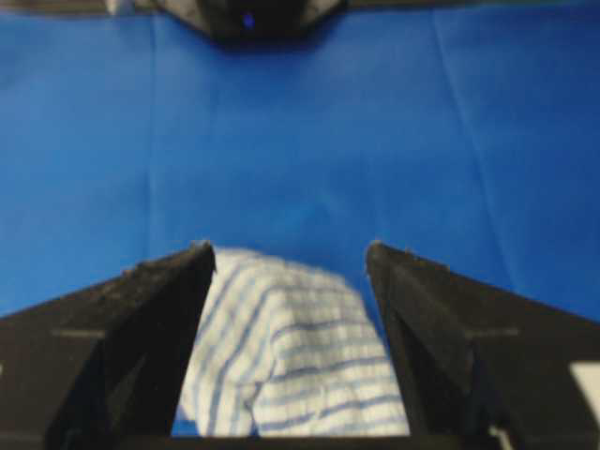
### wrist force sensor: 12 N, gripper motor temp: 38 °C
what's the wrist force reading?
The wrist force sensor reads 12 N.

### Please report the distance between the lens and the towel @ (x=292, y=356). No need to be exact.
Looking through the camera, the towel @ (x=292, y=356) is about 36 cm away.

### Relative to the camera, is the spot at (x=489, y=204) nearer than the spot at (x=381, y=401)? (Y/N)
N.

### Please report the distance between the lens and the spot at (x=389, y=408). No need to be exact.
From where the picture was taken, the spot at (x=389, y=408) is about 38 cm away.

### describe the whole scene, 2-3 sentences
Two dark gripper fingers reach in from the bottom corners, with a crumpled, white, textured towel-like sheet between them. The sheet is on a bright blue surface with visible crease lines. There is a blurry dark object at the top edge and a pale item cut off at the right edge.

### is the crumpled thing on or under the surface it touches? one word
On

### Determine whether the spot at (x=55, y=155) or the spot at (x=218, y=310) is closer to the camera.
Of the two, the spot at (x=55, y=155) and the spot at (x=218, y=310), the one nearest the camera is the spot at (x=218, y=310).

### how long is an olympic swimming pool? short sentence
An Olympic swimming pool is 50 metres long.

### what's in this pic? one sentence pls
A crumpled white towel or paper towel lies on a creased blue surface, between two dark gripper fingers.

